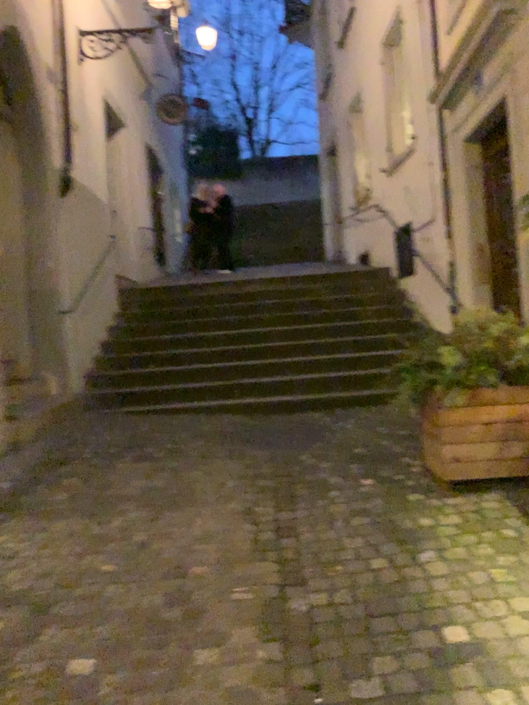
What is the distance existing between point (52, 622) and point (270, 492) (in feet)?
4.88

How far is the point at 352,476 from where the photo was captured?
362cm

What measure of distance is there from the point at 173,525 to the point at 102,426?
2034 millimetres

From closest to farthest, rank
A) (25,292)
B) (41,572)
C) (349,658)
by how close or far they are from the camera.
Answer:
(349,658)
(41,572)
(25,292)

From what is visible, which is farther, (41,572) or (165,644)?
(41,572)

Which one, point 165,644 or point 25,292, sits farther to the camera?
point 25,292

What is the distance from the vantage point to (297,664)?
199 cm

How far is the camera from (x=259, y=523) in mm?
3078

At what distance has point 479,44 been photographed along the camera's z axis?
13.3ft

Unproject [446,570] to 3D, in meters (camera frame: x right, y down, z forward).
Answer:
(0.75, 0.92, 2.40)

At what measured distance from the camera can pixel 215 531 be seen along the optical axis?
3.01 m

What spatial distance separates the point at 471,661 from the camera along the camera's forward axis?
1.87 m

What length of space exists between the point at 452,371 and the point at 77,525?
85.8 inches

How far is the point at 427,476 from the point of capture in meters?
3.39

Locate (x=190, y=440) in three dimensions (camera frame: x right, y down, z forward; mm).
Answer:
(-570, 747, 4598)

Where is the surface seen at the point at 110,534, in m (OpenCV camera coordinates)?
(-0.79, 0.98, 3.05)

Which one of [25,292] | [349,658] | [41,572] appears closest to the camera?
[349,658]

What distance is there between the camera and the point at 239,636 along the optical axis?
215 cm

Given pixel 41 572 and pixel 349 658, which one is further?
pixel 41 572

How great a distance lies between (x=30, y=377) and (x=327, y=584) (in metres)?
3.05

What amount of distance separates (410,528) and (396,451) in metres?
1.20

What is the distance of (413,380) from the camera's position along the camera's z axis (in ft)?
10.8

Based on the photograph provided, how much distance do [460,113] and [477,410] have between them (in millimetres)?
2683
